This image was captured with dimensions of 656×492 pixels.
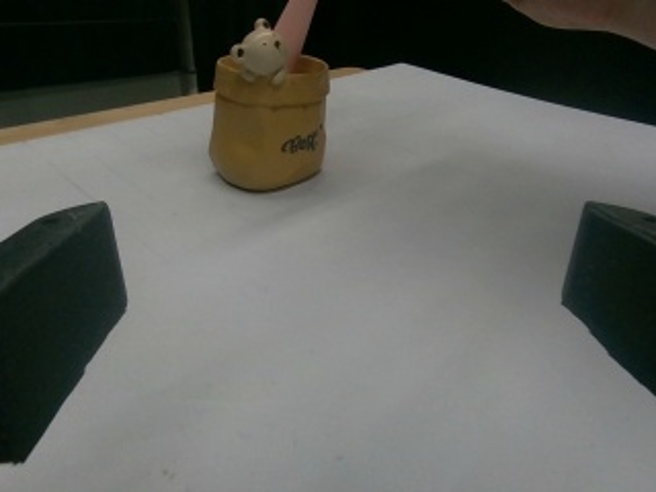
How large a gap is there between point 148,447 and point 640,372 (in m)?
0.141

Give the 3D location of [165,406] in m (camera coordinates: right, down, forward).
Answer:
(-0.059, 0.059, 0.160)

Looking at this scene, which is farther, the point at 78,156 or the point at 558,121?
the point at 558,121

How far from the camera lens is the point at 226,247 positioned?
248 millimetres

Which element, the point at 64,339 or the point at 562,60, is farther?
the point at 562,60

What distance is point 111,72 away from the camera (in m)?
1.522

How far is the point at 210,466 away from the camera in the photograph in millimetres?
143

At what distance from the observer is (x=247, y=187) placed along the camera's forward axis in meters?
0.298

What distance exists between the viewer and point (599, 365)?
196 mm

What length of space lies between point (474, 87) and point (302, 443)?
56.3cm

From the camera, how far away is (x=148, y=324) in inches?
7.61

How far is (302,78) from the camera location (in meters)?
0.276

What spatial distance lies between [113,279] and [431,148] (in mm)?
354

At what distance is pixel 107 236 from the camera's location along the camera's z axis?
0.081 meters

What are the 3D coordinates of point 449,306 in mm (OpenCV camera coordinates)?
(61, 30, 221)

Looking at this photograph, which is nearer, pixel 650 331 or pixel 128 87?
pixel 650 331

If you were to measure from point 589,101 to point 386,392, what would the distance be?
0.615 meters

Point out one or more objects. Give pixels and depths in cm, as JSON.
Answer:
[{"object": "handle", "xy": [296, 35], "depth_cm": 28.6}]
